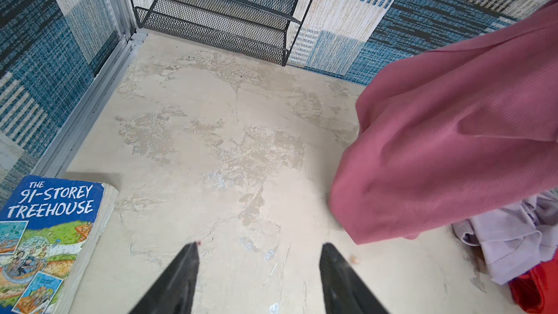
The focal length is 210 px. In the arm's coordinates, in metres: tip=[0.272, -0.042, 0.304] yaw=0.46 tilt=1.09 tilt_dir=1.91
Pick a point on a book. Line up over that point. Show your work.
Book: pixel (27, 262)
Going straight down, the gripper lands at: (214, 282)
Offset right in the picture ≈ -0.238 m
Offset up in the picture ≈ 0.020 m
Picture right, in the arm's axes = (cos(yaw), sin(yaw)) = (cos(0.46), sin(0.46)) = (0.896, 0.444)
Picture up, in the arm's axes = (-sin(yaw), cos(yaw)) = (-0.444, 0.896)
Move = offset right × picture right + offset up × picture up = -0.238 × (0.896, 0.444) + 0.020 × (-0.444, 0.896) = (-0.222, -0.088) m
New position = tip + move = (0.272, -0.042) + (-0.222, -0.088) = (0.050, -0.130) m
Distance to move = √((-0.222)² + (-0.088)²) = 0.239 m
Lined up before the move (within 0.02 m)? 0.239 ≥ 0.02, so no
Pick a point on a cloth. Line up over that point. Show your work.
Cloth: pixel (464, 142)
Going straight down, the gripper lands at: (214, 282)
Offset right in the picture ≈ 0.240 m
Offset up in the picture ≈ 0.111 m
Picture right, in the arm's axes = (cos(yaw), sin(yaw)) = (cos(0.46), sin(0.46)) = (0.896, 0.444)
Picture up, in the arm's axes = (-sin(yaw), cos(yaw)) = (-0.444, 0.896)
Move = offset right × picture right + offset up × picture up = 0.240 × (0.896, 0.444) + 0.111 × (-0.444, 0.896) = (0.166, 0.206) m
New position = tip + move = (0.272, -0.042) + (0.166, 0.206) = (0.438, 0.164) m
Distance to move = √(0.166² + 0.206²) = 0.265 m
Lined up before the move (within 0.02 m)? 0.265 ≥ 0.02, so no
